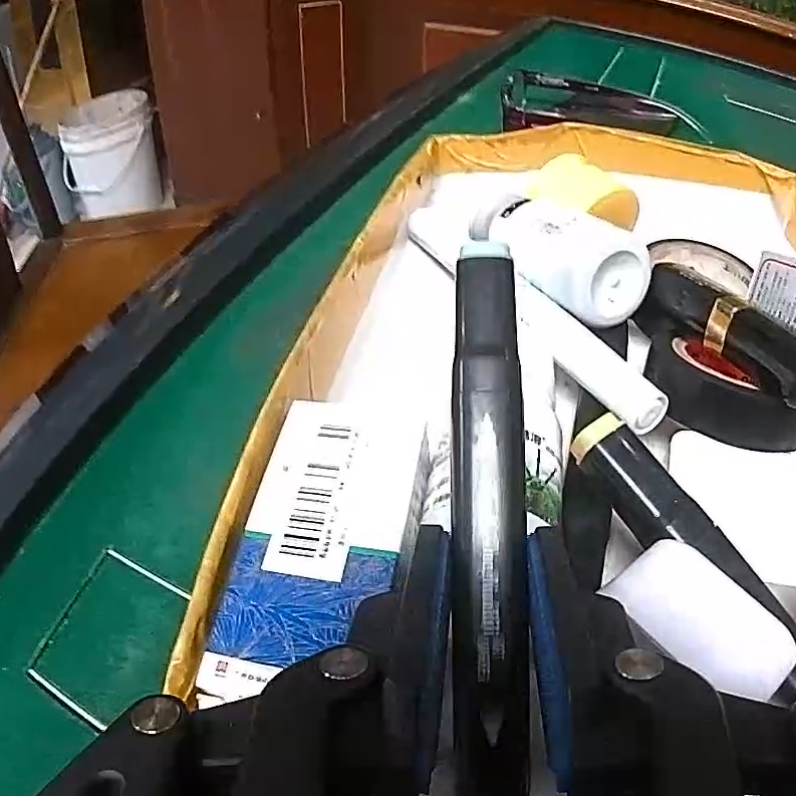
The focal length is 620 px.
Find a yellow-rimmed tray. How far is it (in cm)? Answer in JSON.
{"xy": [252, 453], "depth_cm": 12.8}
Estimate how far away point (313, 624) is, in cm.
10.4
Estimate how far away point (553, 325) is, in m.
0.19
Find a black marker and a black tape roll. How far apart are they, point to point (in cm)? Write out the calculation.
Black marker: pixel (486, 393), depth ≈ 12.1 cm
Black tape roll: pixel (733, 410), depth ≈ 15.8 cm
Offset across the image ≈ 6.8 cm
Depth offset = 15.8 - 12.1 = 3.7 cm
Distance = √(offset across the image² + depth offset²) = √(6.8² + 3.7²) = 7.7 cm
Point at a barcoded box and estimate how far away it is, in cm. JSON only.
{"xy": [301, 513], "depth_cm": 12.1}
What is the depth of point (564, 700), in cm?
7.4
